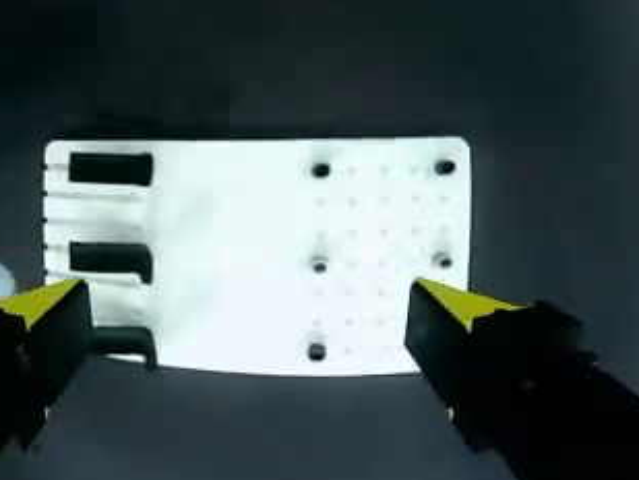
board position in the image ... [255, 251]
